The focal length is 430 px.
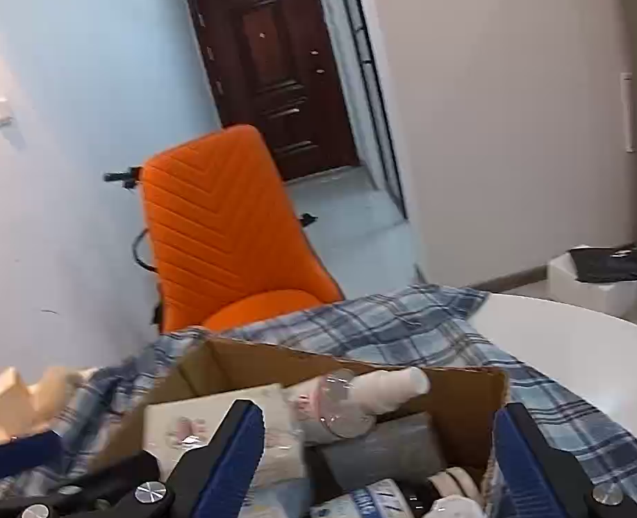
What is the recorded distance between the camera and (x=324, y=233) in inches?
110.21

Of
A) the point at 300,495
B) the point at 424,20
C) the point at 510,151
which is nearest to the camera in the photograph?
the point at 300,495

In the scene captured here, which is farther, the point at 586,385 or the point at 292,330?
the point at 292,330

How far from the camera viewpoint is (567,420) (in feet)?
0.783

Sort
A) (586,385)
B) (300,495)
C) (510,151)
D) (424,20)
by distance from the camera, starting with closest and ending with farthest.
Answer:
(300,495) → (586,385) → (424,20) → (510,151)

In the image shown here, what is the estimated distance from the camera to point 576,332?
0.319 meters

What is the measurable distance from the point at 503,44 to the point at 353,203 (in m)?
2.025

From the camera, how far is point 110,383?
407 mm

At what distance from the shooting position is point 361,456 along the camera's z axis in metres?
0.213

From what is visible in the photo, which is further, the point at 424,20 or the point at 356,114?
the point at 356,114

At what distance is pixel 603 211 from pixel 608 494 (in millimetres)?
1799

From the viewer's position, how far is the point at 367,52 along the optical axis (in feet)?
8.211

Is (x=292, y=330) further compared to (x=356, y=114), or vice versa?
(x=356, y=114)

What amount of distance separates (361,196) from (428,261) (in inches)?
68.99

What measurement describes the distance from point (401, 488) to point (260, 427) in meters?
0.106

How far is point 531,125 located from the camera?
1.341 metres

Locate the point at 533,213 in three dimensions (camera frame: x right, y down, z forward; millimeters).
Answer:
(819, -190, 1489)

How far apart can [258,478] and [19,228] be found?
134.3cm

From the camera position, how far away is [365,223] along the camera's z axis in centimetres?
274.6

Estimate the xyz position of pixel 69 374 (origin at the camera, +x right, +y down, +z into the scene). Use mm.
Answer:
(-290, 122, 417)

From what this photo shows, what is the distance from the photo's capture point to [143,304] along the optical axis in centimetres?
177.7

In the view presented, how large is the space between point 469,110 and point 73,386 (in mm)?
1378

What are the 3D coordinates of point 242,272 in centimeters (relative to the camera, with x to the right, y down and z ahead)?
(-20.0, 3.5, 111.3)
